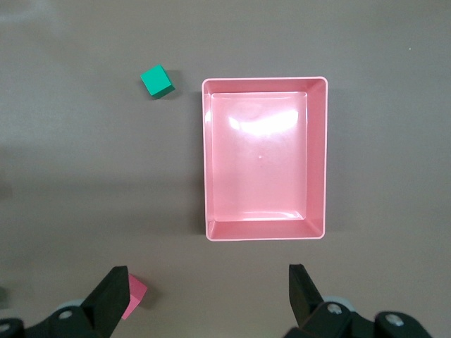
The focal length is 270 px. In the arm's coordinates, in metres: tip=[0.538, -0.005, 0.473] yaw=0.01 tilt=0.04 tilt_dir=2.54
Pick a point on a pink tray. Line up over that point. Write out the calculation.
Pink tray: at (206, 155)
Going straight down, the gripper lands at: (226, 176)
Offset right in the picture: about -0.041 m
Offset up in the picture: about 0.051 m
Picture right, in the arm's axes = (cos(yaw), sin(yaw)) = (cos(0.01), sin(0.01)) = (1.000, 0.010)
Picture up, in the arm's axes = (-sin(yaw), cos(yaw)) = (-0.010, 1.000)
Move = offset right * picture right + offset up * picture up = -0.041 * (1.000, 0.010) + 0.051 * (-0.010, 1.000) = (-0.042, 0.051) m
Target = tip + move = (0.538, -0.005) + (-0.042, 0.051) = (0.496, 0.046) m
Distance to move = sqrt((-0.042)^2 + 0.051^2) = 0.066 m
Lined up already (within 0.02 m)? 0.066 >= 0.02, so no
